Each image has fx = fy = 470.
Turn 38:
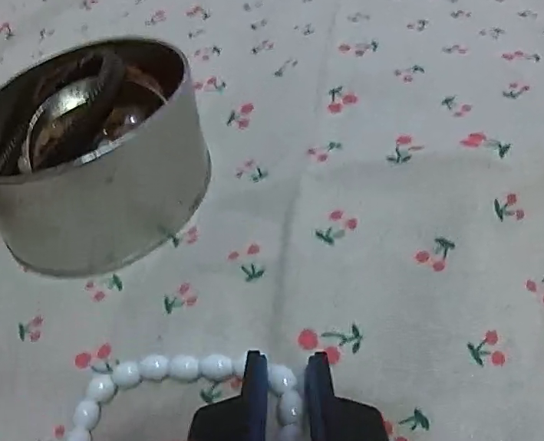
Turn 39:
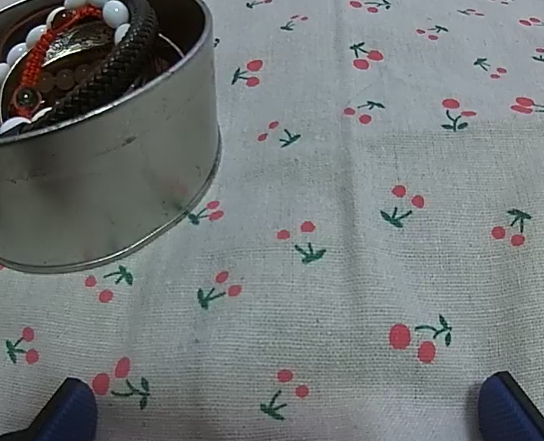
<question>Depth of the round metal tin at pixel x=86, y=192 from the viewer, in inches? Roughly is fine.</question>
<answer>4 inches.</answer>
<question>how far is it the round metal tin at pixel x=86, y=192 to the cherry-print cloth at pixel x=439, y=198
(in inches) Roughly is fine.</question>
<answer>4 inches.</answer>
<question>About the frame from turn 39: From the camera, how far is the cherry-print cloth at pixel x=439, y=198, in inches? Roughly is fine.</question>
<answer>5 inches.</answer>
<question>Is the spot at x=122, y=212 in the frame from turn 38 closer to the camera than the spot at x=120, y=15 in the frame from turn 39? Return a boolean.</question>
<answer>False</answer>
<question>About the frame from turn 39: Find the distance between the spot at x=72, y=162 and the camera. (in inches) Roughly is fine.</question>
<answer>4 inches.</answer>
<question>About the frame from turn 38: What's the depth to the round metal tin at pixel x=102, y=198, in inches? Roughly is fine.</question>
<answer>6 inches.</answer>
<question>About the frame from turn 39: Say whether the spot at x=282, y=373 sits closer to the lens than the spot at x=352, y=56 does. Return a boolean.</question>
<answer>True</answer>
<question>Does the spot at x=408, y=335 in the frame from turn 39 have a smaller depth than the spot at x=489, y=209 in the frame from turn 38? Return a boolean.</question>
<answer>True</answer>
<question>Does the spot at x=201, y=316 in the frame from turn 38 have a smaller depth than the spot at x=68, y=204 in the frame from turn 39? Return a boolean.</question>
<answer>False</answer>
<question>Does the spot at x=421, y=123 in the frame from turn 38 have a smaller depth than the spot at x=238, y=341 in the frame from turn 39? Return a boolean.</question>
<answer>False</answer>
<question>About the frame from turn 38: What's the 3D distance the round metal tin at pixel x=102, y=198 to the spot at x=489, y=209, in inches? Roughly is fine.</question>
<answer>5 inches.</answer>
